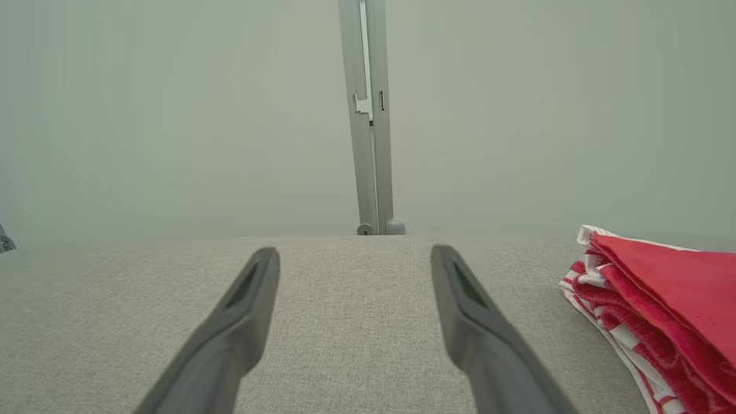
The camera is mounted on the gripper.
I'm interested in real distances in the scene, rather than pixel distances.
Q: Could you work out the distance between the point at (18,384) and the point at (61,180)?
A: 690mm.
Q: What distance separates the point at (440,365) from the camera?
A: 262mm.
Q: Which is the far one, the point at (92,95) or the point at (18,384)?
A: The point at (92,95).
